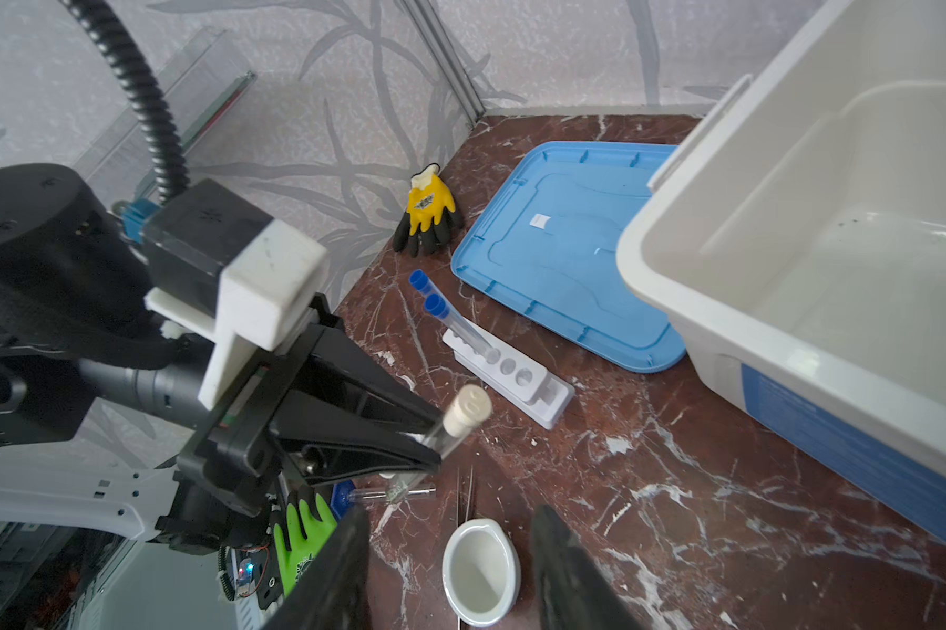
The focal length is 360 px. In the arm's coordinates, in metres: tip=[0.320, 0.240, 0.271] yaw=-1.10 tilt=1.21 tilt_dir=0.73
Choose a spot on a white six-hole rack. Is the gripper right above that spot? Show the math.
White six-hole rack: at (505, 373)
Where the gripper would land: (636, 581)
Gap right in the picture: about -0.066 m
Gap up in the picture: about 0.165 m
Picture right, in the arm's axes = (cos(yaw), sin(yaw)) = (cos(-1.10), sin(-1.10)) = (0.454, -0.891)
Picture up, in the arm's axes = (-sin(yaw), cos(yaw)) = (0.891, 0.454)
Move = gap right * picture right + gap up * picture up = -0.066 * (0.454, -0.891) + 0.165 * (0.891, 0.454) = (0.117, 0.134) m
Goal = tip + move = (0.320, 0.240) + (0.117, 0.134) = (0.437, 0.374) m
Length of the move = sqrt(0.117^2 + 0.134^2) = 0.178 m
Lined up (within 0.02 m)? 0.178 >= 0.02, so no
